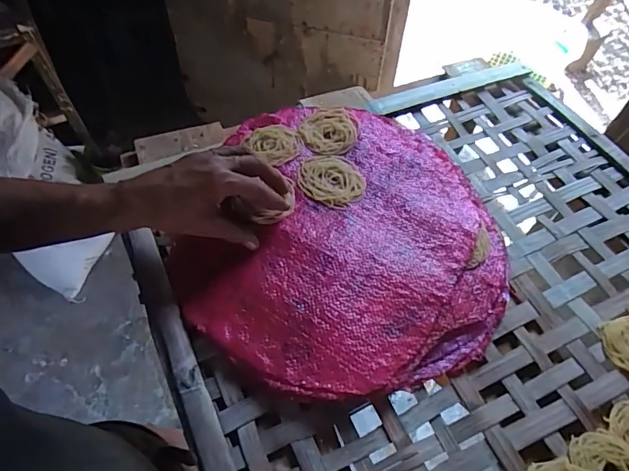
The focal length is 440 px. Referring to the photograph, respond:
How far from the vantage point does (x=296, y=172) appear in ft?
1.655

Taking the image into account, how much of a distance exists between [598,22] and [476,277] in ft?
8.018

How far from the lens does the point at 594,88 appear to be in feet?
6.371

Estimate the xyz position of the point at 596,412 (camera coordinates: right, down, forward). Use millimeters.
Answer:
(264, 166, 402)

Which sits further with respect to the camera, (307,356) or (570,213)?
(570,213)

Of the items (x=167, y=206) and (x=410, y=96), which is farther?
(x=410, y=96)

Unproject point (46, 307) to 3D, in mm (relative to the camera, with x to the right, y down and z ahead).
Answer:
(-803, 216, 1345)

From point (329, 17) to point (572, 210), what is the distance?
0.967 m

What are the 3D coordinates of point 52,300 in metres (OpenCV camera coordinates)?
(-0.792, 0.198, 1.357)

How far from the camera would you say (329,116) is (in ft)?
1.797

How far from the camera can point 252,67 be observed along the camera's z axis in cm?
140.2

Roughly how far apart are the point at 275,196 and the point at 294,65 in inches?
42.41

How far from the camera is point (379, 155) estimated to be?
534 mm

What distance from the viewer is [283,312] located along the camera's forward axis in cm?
42.0

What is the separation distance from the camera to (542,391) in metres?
0.413

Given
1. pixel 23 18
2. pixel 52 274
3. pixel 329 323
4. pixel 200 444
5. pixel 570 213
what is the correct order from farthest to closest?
1. pixel 52 274
2. pixel 23 18
3. pixel 570 213
4. pixel 329 323
5. pixel 200 444

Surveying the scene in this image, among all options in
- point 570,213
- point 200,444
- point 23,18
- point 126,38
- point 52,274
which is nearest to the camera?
point 200,444

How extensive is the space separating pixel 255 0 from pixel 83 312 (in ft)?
3.433

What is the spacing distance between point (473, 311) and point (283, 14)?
1.123m

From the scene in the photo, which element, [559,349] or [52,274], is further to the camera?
[52,274]

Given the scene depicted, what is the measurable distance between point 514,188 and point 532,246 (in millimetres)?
87

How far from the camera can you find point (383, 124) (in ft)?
1.823

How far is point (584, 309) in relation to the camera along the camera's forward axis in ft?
1.509
